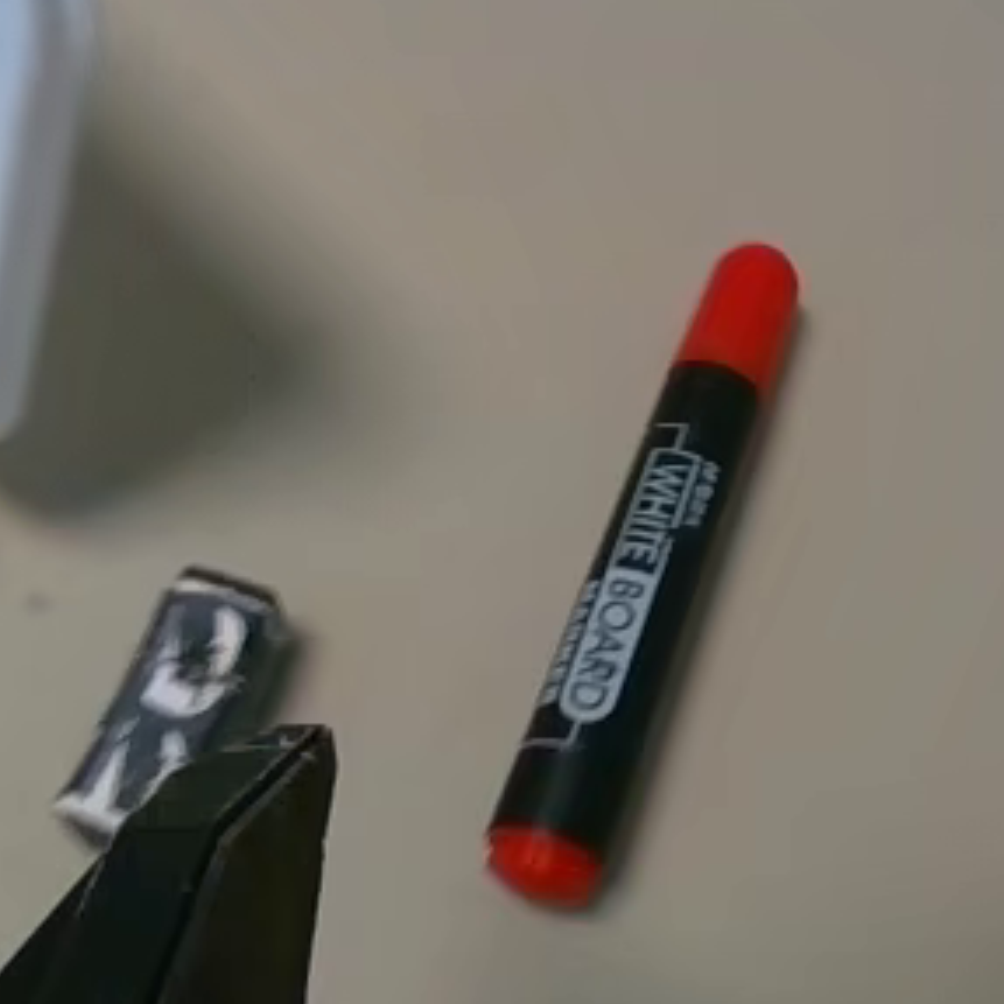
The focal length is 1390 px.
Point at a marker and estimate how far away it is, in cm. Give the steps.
Pixel: (610, 680)
Edge pixels: (599, 555), (698, 590)
Size in pixels = √((698 − 599)² + (590 − 555)²) = 105 px
Actual size ≈ 1.6 cm
Depth = focal length × actual size / size in pixels = 1390 × 1.6 / 105 = 21.2 cm
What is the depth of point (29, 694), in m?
0.206
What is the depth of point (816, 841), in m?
0.211
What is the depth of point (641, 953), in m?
0.201
